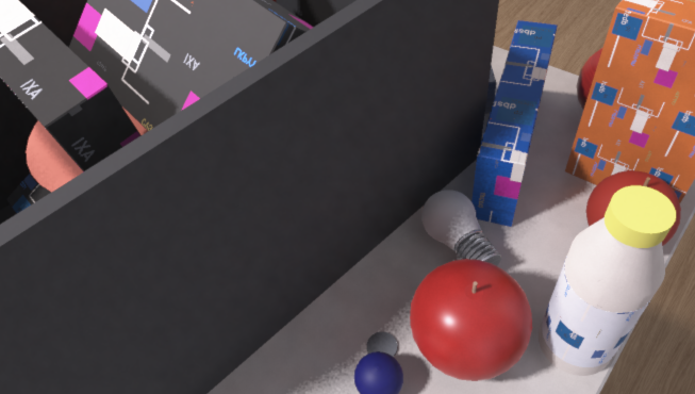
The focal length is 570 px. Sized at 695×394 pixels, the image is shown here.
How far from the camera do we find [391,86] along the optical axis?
0.36 metres

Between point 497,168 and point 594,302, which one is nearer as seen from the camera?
point 594,302

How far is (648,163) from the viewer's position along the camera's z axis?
44.1 cm

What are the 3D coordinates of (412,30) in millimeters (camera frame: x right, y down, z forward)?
(40, -101, 345)

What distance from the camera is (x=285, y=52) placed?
0.949 feet

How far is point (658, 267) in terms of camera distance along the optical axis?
0.989 feet

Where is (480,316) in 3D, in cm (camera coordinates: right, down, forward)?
(8.2, 7.3, 34.8)

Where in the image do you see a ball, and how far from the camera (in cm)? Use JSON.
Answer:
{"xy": [378, 377], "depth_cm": 37.1}

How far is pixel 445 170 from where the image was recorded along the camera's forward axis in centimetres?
48.8

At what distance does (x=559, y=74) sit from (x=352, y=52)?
0.35 m

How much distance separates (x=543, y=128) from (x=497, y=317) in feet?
0.83

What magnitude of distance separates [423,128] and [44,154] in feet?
0.91

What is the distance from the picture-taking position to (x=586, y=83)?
1.648 ft

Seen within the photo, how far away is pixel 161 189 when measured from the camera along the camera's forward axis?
27.1 centimetres

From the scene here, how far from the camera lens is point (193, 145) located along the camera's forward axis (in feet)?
0.89

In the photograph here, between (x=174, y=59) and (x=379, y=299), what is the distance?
232 millimetres

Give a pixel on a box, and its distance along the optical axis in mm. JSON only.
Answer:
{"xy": [667, 84], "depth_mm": 388}
